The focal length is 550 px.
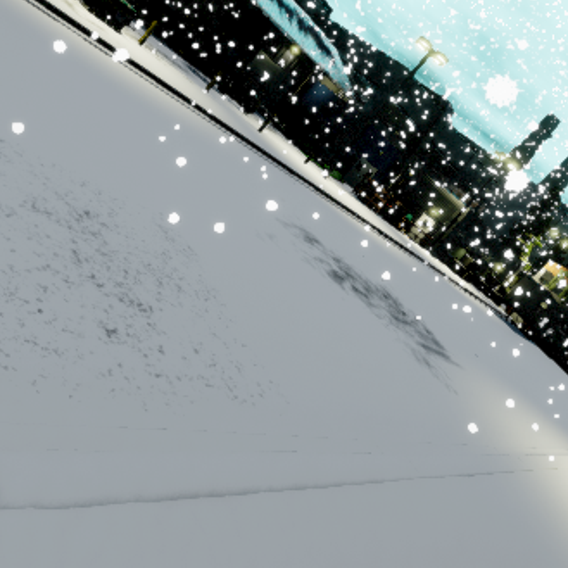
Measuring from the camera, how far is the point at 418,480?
266 inches

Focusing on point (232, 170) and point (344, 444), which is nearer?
point (344, 444)

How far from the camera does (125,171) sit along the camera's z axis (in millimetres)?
9234

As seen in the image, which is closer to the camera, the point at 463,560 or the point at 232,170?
the point at 463,560

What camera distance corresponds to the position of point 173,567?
11.4ft

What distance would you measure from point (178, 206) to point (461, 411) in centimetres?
725

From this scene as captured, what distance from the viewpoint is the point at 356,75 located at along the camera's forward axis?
143 ft

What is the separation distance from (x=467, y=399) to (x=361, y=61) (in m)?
37.1

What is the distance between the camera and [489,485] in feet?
27.5

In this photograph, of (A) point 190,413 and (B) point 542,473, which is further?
(B) point 542,473

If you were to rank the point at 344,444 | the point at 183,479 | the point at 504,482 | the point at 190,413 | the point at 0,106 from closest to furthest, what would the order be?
the point at 183,479
the point at 190,413
the point at 344,444
the point at 0,106
the point at 504,482

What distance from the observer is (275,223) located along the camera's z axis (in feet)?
46.1

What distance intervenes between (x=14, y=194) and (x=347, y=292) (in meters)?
8.62

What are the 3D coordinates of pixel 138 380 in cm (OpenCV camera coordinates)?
(-120, 78, 510)

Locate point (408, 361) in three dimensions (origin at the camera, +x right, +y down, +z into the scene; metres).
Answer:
(2.75, 1.62, 12.15)

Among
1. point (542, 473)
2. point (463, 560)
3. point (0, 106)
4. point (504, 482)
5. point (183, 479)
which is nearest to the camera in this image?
point (183, 479)

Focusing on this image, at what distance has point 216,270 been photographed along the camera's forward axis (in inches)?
336

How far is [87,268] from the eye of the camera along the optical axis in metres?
5.98

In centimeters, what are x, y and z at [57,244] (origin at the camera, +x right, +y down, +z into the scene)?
(-228, -46, 596)

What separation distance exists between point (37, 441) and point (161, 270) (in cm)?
357

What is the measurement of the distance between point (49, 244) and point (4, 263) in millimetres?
776

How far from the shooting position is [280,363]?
7.45 meters

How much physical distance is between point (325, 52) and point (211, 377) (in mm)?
40271
